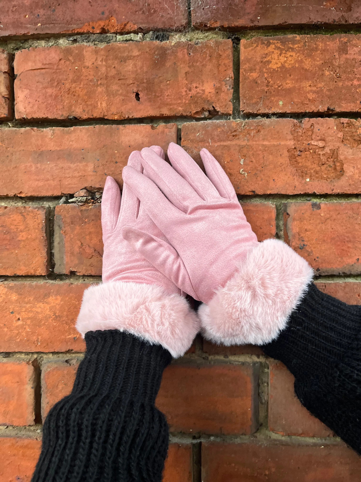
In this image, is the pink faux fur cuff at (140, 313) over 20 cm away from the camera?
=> Yes
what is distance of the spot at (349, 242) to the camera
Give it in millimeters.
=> I'd say 358 mm.
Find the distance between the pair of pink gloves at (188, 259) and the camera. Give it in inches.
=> Estimated at 13.1 in.
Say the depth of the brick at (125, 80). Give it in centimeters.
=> Depth: 36.1 cm.
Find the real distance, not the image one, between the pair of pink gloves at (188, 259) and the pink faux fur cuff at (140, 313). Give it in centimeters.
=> They're about 6.7 cm apart.
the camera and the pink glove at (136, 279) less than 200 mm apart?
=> No
